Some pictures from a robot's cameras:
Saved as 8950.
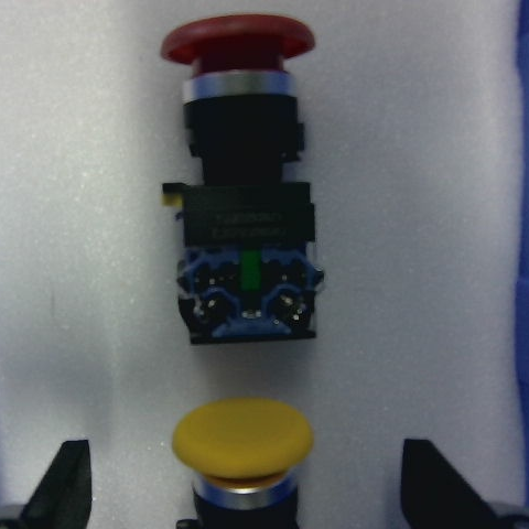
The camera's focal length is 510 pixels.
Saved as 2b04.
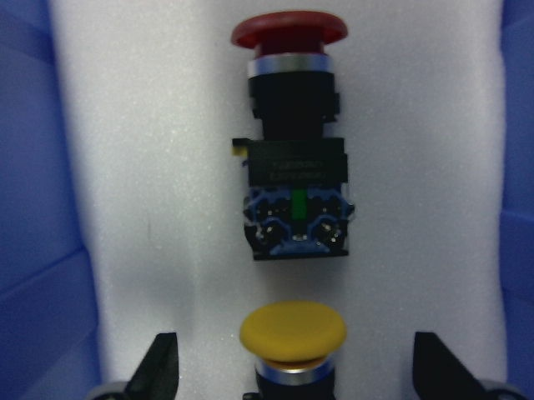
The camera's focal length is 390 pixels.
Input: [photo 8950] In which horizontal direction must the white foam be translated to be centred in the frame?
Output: Right.
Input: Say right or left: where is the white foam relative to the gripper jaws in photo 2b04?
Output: Left.
